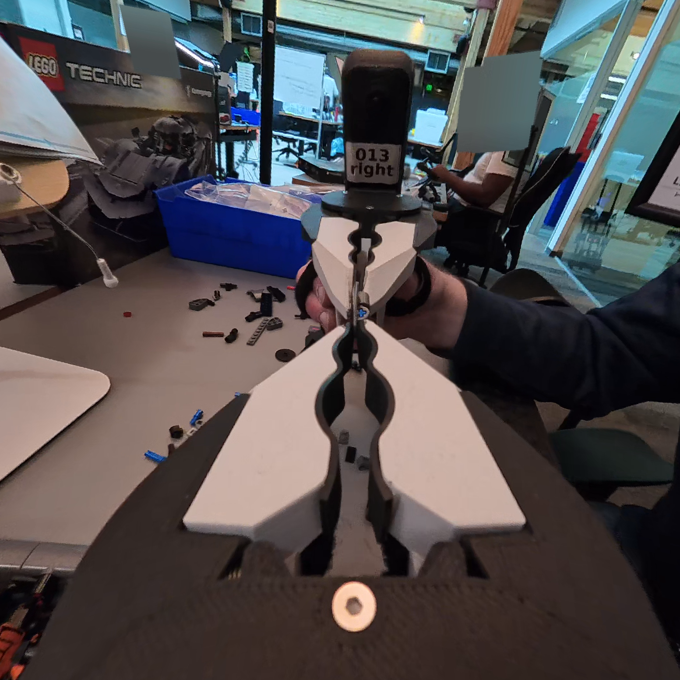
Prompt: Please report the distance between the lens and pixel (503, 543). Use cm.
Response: 5.7 cm

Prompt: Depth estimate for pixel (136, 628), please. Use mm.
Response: 46 mm

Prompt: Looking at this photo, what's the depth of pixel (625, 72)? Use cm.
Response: 401.8 cm

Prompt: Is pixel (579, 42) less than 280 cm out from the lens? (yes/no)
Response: No

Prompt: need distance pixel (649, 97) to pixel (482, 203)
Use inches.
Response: 133.2 in

